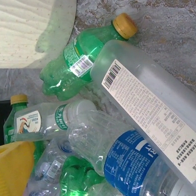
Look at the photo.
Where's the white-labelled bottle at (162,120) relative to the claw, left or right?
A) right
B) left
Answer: A
